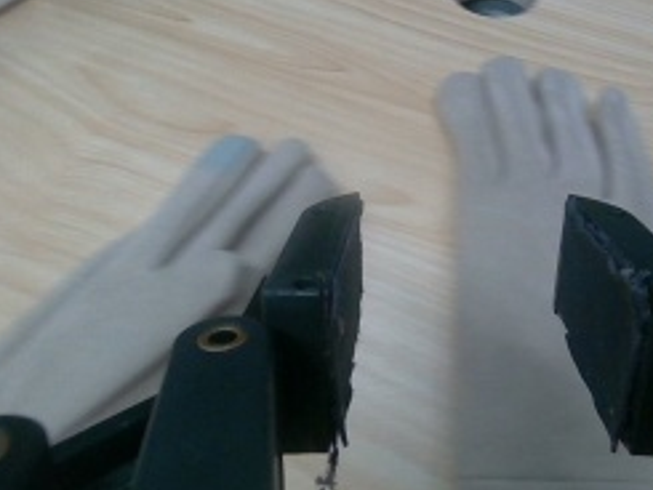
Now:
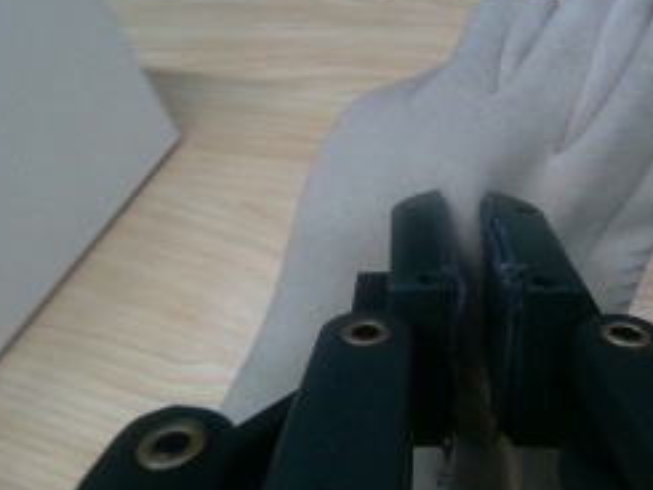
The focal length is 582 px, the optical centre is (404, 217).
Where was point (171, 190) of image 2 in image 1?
[6, 37]
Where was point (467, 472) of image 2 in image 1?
moved
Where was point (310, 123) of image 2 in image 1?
[184, 1]
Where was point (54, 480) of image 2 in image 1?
out of view
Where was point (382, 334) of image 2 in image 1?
on the gripper
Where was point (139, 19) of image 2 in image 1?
out of view
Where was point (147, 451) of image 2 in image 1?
on the gripper
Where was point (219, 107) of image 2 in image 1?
out of view
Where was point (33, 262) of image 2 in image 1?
out of view
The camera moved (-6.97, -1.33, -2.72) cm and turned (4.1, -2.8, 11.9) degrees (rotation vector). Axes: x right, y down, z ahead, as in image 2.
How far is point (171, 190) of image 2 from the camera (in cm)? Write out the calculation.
In image 1: (6, 37)
Lens distortion: small
Corrected for the turn = (6, 37) rotated by (-4.1, 2.8, -11.9) degrees = (29, 165)
Parallax in x = 29 - 171 = -142 px
Pixels from centre = 29 - 404 = -375 px
Depth = (focal length * move right - pixels from centre * move ahead) / parallax = (582 * (-6.97) - (-375) * (-2.72)) / (-142) = (-4056.54 - 1020) / (-142) = -5076.54 / (-142) = 35.8 cm
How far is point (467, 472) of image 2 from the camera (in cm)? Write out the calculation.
In image 1: it moved, so can't triangulate
Depth by eye: about 8.1 cm
